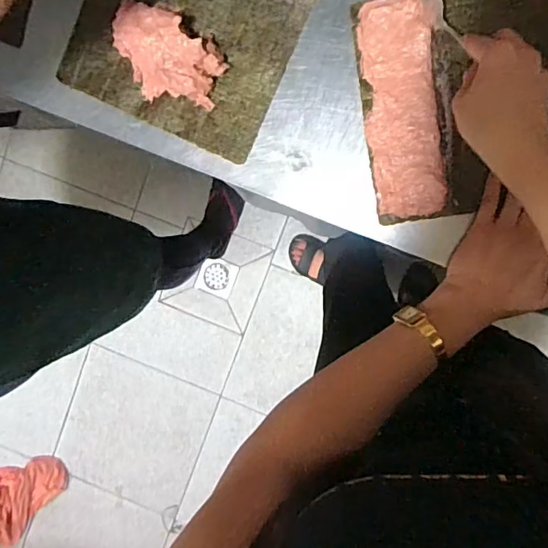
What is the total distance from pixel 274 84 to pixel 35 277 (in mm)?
349

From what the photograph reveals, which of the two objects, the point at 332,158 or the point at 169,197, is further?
the point at 169,197

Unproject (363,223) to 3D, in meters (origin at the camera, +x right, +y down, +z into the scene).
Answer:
(0.086, -0.048, 0.459)

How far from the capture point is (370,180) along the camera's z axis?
453mm

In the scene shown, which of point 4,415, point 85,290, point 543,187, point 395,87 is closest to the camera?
point 543,187

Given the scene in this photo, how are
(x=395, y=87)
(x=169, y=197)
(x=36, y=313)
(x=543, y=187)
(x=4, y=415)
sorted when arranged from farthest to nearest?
1. (x=4, y=415)
2. (x=169, y=197)
3. (x=36, y=313)
4. (x=395, y=87)
5. (x=543, y=187)

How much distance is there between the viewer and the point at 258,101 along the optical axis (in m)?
0.461

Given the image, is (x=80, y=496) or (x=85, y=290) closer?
(x=85, y=290)

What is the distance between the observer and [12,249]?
551mm

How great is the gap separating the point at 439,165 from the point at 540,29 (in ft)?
0.465

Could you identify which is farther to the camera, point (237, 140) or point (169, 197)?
point (169, 197)

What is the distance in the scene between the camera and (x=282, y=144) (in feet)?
1.514

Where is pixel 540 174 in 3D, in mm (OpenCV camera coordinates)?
(190, -71, 334)

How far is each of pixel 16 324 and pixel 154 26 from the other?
33.8 centimetres

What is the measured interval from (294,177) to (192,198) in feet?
2.832

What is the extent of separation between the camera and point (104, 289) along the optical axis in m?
0.704

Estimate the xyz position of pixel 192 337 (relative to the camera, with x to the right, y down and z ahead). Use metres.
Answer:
(-0.217, 0.172, 1.366)

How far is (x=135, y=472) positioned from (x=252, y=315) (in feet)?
1.910

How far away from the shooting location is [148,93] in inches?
18.47

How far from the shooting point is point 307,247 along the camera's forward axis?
1.231 meters

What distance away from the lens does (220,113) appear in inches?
18.34

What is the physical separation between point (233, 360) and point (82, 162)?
66.7 cm

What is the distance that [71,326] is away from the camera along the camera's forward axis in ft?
2.105
